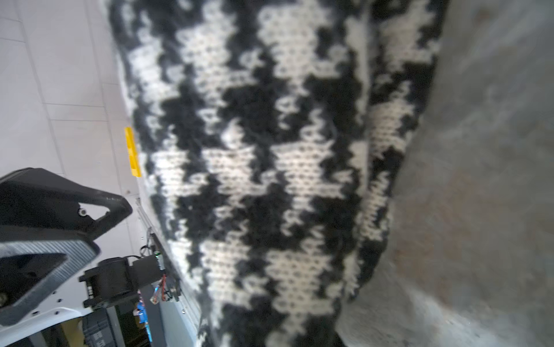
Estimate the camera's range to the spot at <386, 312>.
About 10.4 centimeters.
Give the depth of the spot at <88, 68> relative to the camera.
About 54.7 centimeters.
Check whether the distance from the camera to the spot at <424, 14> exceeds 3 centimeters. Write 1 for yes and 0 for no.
1
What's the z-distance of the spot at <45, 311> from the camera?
About 34.4 centimeters.
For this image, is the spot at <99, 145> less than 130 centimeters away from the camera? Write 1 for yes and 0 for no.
1
